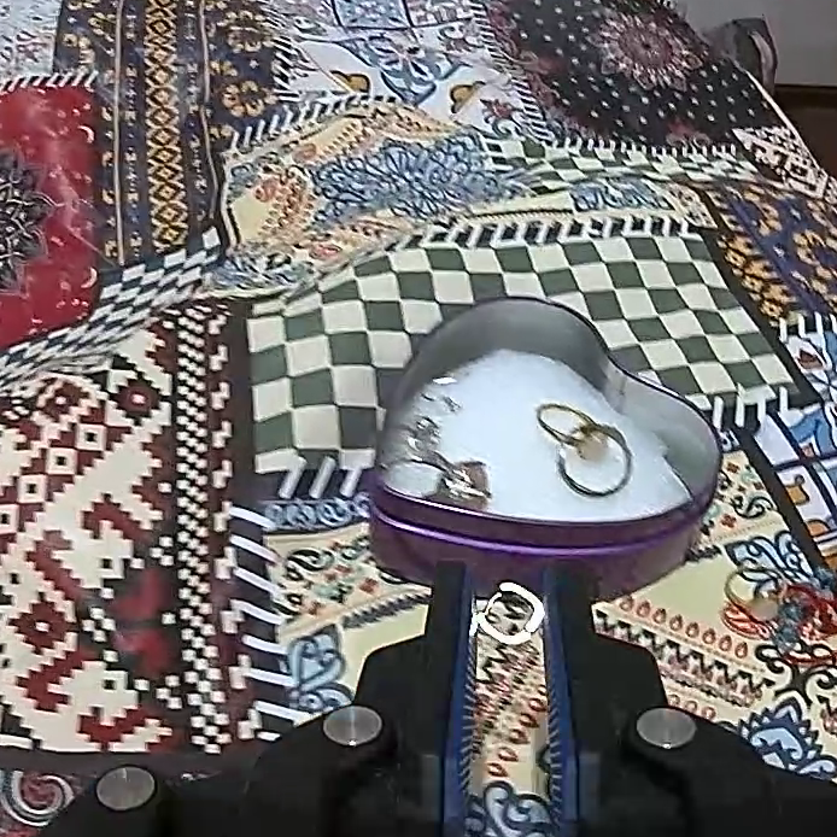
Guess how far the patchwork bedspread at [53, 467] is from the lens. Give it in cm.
It's 20.7 centimeters away.
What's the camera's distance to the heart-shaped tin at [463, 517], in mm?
The camera is 183 millimeters from the heart-shaped tin at [463, 517].
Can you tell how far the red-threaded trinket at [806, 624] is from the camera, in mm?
The red-threaded trinket at [806, 624] sits about 203 millimeters away.
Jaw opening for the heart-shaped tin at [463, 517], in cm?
It's about 9.5 centimeters across.
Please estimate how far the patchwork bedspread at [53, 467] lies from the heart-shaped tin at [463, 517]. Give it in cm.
I'd say 14.0 centimeters.
